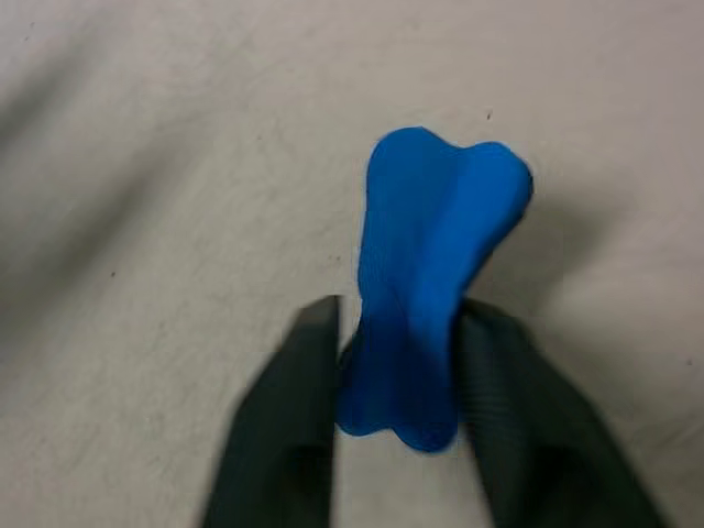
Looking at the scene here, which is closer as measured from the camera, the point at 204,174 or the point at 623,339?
the point at 623,339

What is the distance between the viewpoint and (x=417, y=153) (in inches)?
3.80

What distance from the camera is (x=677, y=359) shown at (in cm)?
9.6

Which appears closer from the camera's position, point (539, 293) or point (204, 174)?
point (539, 293)

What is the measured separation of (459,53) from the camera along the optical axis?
14.0 centimetres

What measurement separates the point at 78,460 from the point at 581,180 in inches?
6.70

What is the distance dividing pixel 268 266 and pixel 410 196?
0.059 metres

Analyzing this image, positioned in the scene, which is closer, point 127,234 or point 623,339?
point 623,339

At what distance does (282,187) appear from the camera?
14.4 cm

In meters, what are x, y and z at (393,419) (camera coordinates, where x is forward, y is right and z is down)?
(0.091, 0.010, 0.033)

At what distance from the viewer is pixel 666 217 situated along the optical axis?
0.348 ft

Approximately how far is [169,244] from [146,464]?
70 mm

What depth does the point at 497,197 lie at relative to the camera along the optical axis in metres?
0.091

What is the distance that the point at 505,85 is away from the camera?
0.131 meters

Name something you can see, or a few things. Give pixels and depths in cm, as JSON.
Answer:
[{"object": "eraser", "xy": [425, 276], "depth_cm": 9.2}]

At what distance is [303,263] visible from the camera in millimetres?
135

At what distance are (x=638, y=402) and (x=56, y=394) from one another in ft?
0.554

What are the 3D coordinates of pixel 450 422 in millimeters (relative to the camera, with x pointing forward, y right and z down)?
(87, 21, 32)
